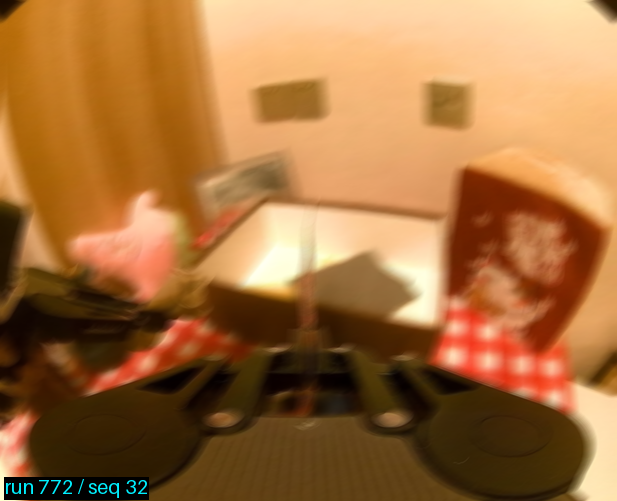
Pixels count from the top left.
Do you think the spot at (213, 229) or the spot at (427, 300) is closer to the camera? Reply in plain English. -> The closer one is the spot at (427, 300).
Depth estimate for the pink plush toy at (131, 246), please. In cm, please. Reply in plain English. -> Its depth is about 43.5 centimeters.
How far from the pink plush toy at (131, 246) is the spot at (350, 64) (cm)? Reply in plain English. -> About 53.5 centimeters, straight-line.
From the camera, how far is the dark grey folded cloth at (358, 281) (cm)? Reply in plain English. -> It's roughly 47.2 centimeters from the lens.
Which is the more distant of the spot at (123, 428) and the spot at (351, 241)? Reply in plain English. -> The spot at (351, 241) sits farther back.
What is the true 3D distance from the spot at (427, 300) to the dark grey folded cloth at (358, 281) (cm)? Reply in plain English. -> Somewhere around 11.9 centimeters.
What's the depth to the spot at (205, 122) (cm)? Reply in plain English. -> Somewhere near 62.8 centimeters.
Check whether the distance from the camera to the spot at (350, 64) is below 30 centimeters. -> no
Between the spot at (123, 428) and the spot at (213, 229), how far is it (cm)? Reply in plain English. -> I get 58.0 centimeters.
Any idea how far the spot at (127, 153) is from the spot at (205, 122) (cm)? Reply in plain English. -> 24.1 centimeters
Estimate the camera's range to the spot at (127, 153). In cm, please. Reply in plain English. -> About 45.7 centimeters.
